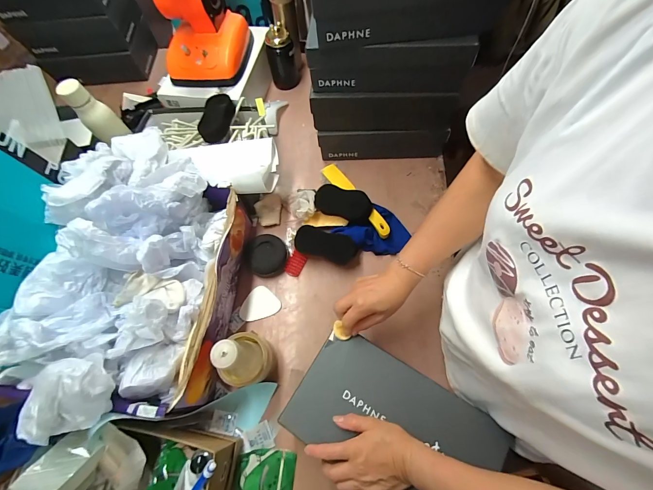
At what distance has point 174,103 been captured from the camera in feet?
2.53

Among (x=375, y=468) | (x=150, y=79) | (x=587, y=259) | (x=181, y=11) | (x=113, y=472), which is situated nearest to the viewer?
(x=587, y=259)

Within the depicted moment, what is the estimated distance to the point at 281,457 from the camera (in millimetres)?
520

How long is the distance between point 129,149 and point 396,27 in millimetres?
529

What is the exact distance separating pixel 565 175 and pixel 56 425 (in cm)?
62.8

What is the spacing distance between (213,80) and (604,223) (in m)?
0.81

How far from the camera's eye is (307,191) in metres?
0.72

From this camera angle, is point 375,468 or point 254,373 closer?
point 375,468

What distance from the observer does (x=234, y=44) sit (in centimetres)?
76.3

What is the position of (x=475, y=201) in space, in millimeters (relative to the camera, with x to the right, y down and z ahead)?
(204, -59, 413)

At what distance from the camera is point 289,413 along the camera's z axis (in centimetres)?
46.6

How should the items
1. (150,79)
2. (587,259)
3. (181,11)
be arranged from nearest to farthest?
(587,259), (181,11), (150,79)

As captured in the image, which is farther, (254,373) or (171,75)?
(171,75)

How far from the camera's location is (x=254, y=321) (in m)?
0.62

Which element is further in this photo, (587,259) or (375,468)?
(375,468)

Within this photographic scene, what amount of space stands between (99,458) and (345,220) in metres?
0.58

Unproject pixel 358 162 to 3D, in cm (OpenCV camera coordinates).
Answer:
(8.2, -21.0, 77.6)

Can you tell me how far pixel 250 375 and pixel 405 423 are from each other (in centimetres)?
25.5

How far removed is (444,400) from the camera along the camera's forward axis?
0.46 meters

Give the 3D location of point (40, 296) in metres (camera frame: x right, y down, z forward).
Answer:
(-0.433, 0.079, 0.457)

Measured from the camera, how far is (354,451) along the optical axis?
413 millimetres

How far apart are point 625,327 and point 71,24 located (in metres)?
1.20

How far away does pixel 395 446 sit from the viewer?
0.41 m
